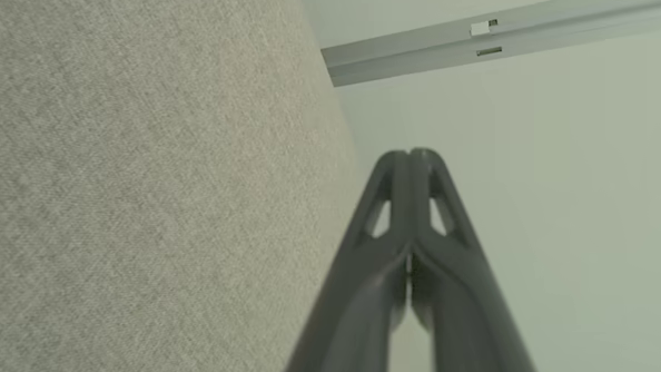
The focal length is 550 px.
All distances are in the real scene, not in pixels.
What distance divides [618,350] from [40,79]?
41.84 inches

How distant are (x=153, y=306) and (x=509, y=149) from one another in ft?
2.191

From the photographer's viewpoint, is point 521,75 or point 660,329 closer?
point 521,75

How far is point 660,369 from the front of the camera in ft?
3.189

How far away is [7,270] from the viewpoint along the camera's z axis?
16.6 centimetres

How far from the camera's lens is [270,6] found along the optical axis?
332mm

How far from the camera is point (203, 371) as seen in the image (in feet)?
0.784

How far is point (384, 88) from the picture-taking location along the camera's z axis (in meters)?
0.779

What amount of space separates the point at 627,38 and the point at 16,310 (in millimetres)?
706

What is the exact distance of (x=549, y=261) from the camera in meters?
0.887

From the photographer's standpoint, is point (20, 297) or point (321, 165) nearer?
point (20, 297)

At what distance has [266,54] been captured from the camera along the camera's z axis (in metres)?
0.317

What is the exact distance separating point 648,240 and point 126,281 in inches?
33.03

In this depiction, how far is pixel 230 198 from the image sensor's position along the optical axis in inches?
10.52

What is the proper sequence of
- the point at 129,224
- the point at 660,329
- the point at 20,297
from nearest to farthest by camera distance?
1. the point at 20,297
2. the point at 129,224
3. the point at 660,329

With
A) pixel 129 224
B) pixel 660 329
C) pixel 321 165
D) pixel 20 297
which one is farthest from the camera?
pixel 660 329

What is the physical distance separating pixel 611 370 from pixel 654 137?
51.7cm

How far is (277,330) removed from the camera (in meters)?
0.296

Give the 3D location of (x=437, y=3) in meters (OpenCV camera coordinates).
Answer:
(0.140, -0.238, 0.677)

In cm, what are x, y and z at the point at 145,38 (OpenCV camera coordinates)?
(-7.4, -6.0, 22.3)

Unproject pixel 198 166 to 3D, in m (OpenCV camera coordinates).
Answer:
(-0.057, -0.009, 0.247)

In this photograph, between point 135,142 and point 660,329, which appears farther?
point 660,329
